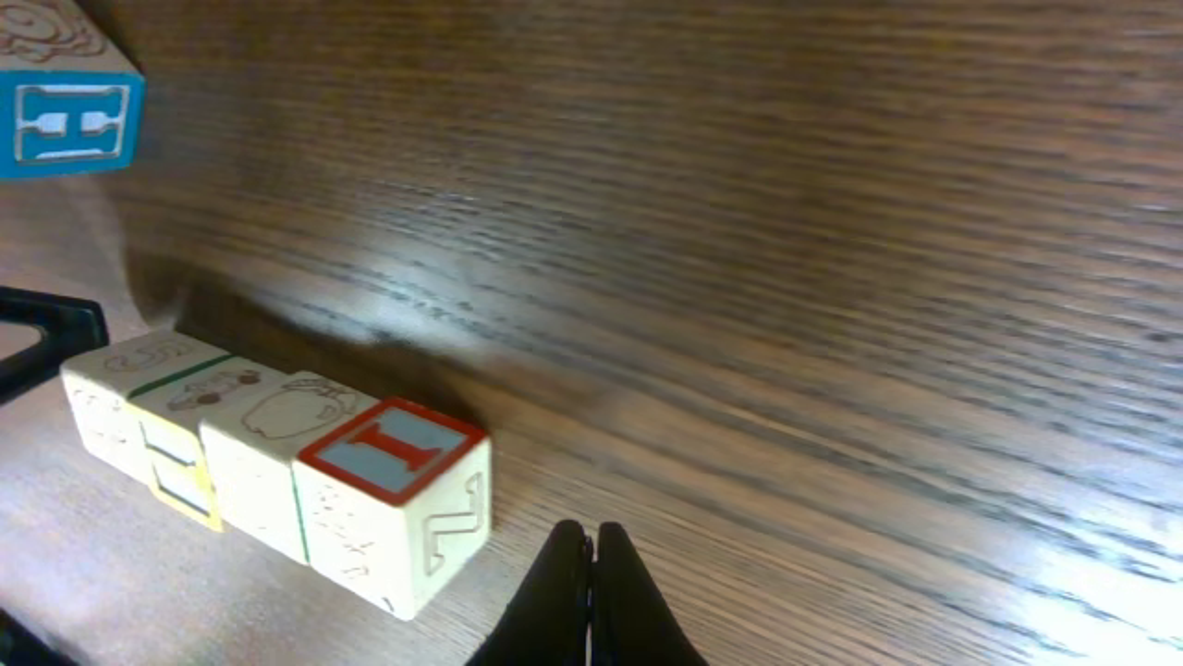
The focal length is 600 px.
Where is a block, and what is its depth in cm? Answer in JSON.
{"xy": [392, 474], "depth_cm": 12.1}
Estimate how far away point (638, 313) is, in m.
0.108
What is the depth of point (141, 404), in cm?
14.6
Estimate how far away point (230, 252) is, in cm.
15.9
